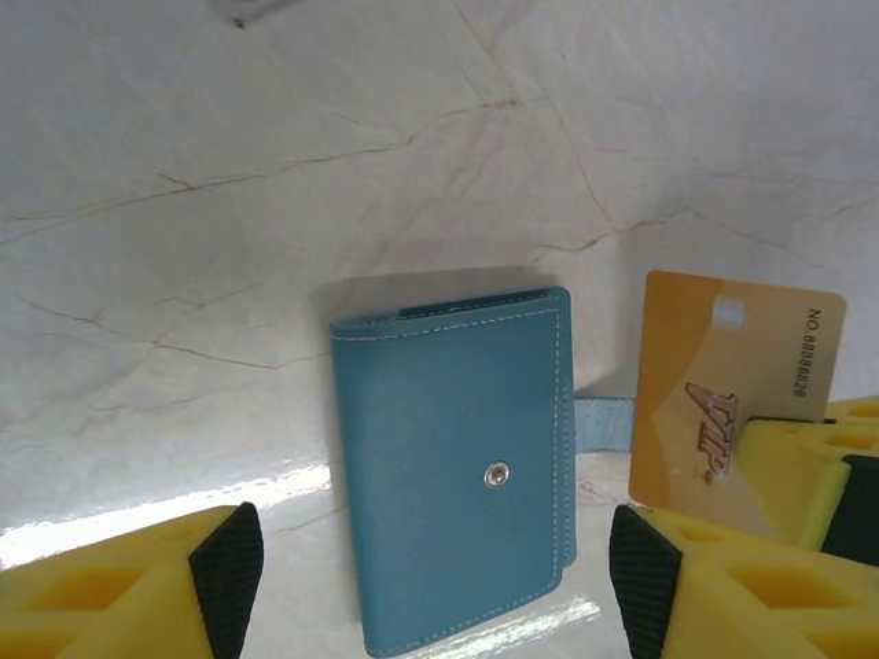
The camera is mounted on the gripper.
Suppose the frame were flipped horizontally; would the tan card at (734, 350) then be leftward of the wallet?
A) yes B) no
A
Which side edge of the frame is the tan card at (734, 350) farthest from: right or left?
A) right B) left
B
